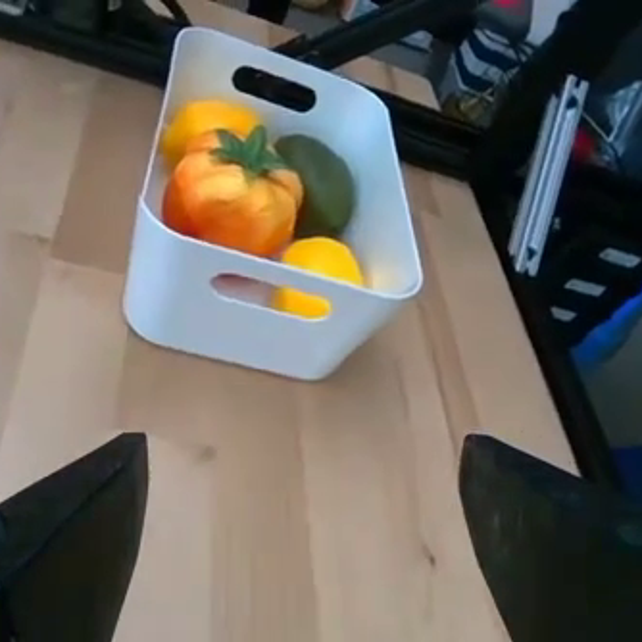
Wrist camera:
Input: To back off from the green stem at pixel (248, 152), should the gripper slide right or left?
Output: Right
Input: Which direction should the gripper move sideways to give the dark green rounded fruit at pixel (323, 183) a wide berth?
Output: Left
